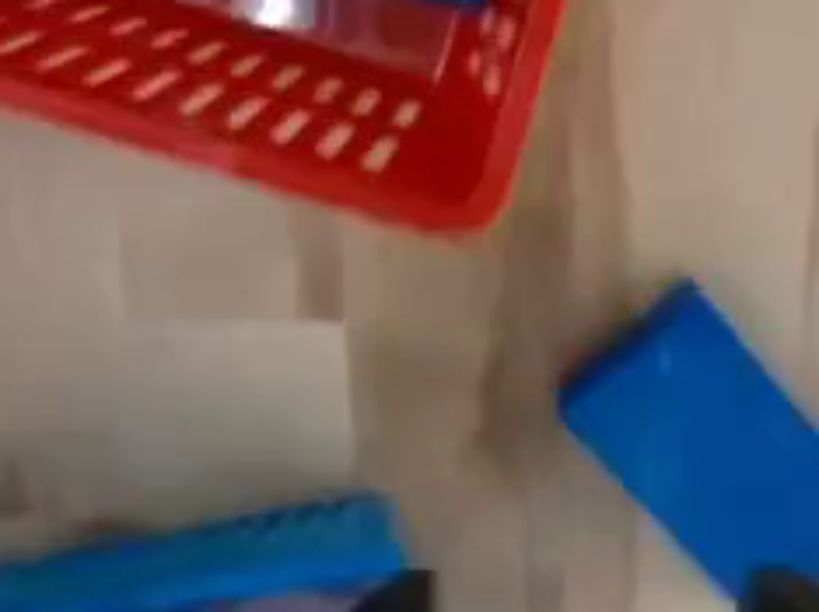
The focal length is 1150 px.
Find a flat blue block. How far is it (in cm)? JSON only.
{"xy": [722, 452], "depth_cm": 22.2}
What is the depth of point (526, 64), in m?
0.158
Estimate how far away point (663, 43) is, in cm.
20.8
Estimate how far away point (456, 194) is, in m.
0.165
